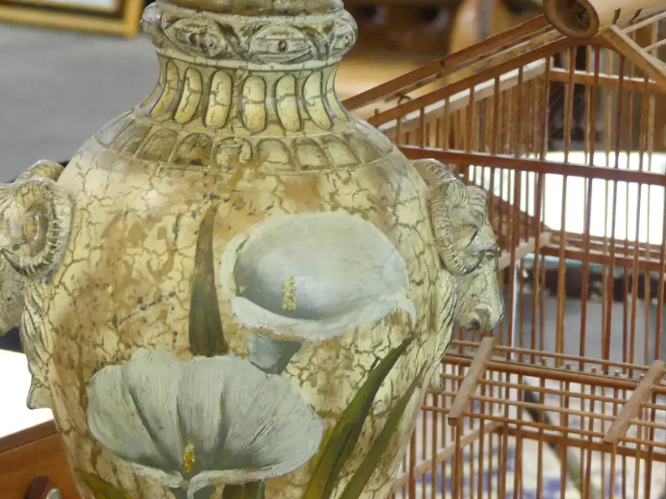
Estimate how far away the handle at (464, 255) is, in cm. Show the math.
Edge pixels: (444, 165), (487, 330)
Actual size: about 8.9 cm
Apparent size = sqrt((487 - 444)^2 + (330 - 165)^2) = 171 px
Focal length: about 3620 px
Depth = focal length * actual size / apparent size = 3620 * 8.9 / 171 = 188.4 cm
